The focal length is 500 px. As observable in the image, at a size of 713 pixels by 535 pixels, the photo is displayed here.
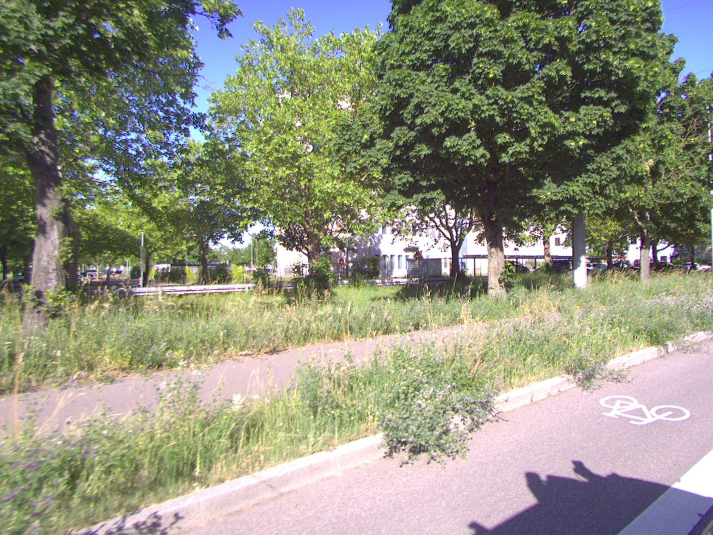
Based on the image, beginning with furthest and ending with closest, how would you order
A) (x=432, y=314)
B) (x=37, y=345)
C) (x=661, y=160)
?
(x=661, y=160) > (x=432, y=314) > (x=37, y=345)

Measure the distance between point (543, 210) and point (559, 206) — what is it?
1646 mm

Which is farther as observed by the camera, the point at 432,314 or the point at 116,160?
the point at 116,160

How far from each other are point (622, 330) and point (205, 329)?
618cm

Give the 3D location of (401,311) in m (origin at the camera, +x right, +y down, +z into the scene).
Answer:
(0.94, 0.89, 10.62)

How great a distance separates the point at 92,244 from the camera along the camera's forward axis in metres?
43.9

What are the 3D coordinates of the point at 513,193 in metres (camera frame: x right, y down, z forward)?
(4.40, -2.01, 14.09)

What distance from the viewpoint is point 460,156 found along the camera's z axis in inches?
461

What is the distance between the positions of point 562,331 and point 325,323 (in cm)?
401

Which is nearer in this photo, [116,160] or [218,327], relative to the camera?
[218,327]

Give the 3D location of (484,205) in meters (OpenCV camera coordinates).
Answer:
(3.71, -1.75, 14.52)

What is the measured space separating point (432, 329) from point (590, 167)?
6278mm

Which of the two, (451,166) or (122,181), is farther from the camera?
(122,181)

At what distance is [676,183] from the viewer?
19821 millimetres

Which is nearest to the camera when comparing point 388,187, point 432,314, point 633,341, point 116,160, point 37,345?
point 37,345

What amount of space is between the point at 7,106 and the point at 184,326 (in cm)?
390

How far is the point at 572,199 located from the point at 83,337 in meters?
10.9

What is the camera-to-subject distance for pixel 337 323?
8.54 m

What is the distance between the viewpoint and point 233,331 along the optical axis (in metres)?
8.03

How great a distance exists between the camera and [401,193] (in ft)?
45.5

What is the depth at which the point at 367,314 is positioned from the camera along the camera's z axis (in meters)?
9.99

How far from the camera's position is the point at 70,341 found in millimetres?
6756

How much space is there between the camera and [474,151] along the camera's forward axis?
11.5 m
